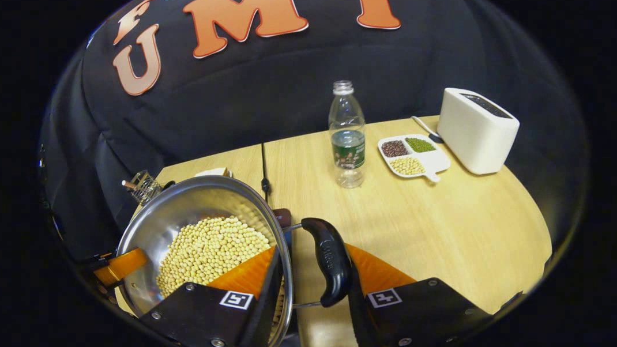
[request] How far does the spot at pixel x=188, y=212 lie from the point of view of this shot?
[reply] Approx. 21.6 centimetres
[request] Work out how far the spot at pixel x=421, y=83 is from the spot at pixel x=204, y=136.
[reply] Approx. 76.2 centimetres
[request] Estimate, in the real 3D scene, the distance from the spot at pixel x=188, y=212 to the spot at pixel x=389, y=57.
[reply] Approx. 63.7 centimetres
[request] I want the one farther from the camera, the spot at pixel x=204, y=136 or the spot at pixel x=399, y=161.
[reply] The spot at pixel x=204, y=136
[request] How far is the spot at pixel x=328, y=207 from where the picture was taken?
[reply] Approx. 32.1 centimetres
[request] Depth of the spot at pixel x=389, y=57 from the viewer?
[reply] Approx. 39.9 centimetres
